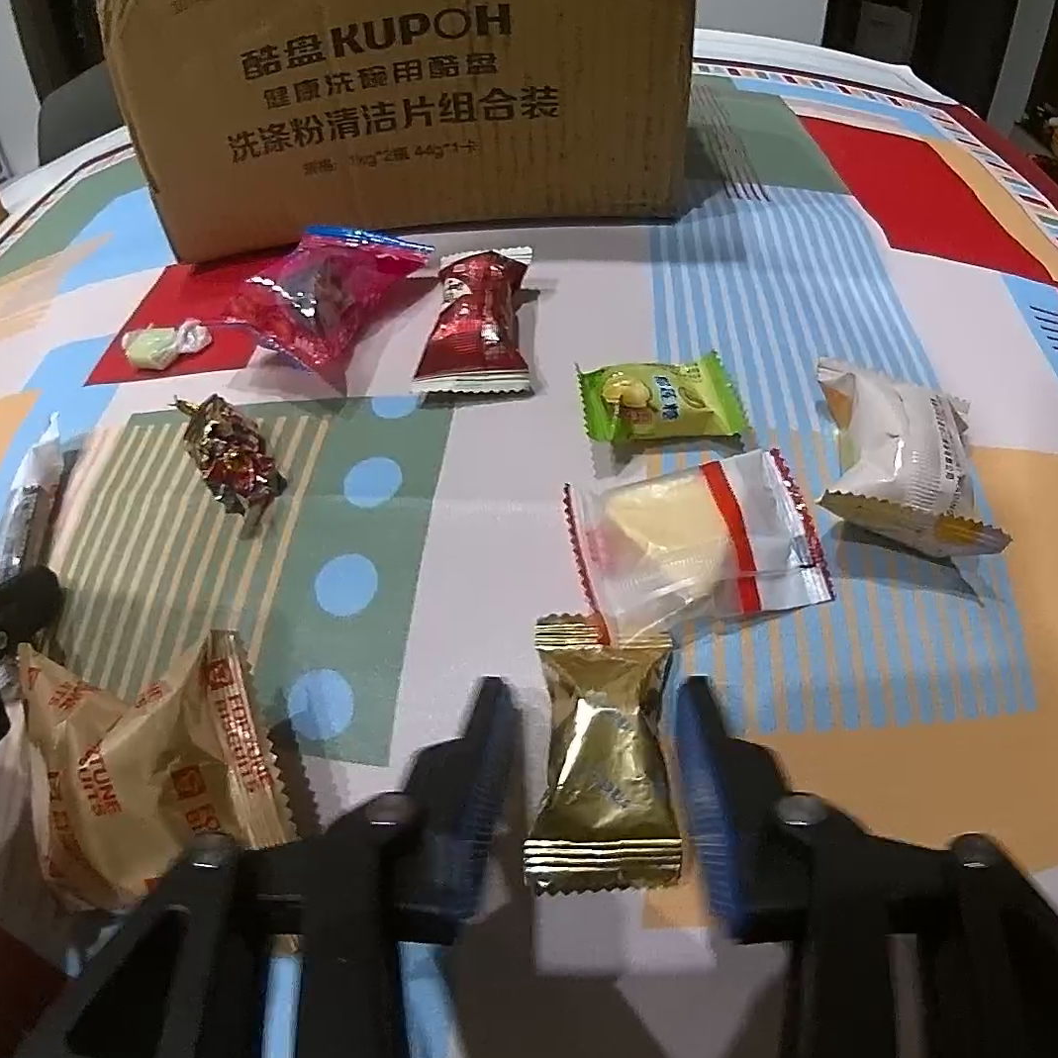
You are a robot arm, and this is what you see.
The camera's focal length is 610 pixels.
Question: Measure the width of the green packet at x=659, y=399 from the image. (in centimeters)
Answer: Just about 2.3 cm.

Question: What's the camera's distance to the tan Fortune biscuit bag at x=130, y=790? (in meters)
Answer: Looks like 0.078 m.

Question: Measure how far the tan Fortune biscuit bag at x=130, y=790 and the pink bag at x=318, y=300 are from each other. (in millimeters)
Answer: The distance is about 151 mm.

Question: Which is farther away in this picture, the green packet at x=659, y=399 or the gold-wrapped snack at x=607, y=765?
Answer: the green packet

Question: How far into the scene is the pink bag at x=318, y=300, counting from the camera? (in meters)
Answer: The camera is 0.171 m from the pink bag at x=318, y=300.

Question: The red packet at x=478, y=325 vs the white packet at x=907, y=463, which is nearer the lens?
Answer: That's the white packet.

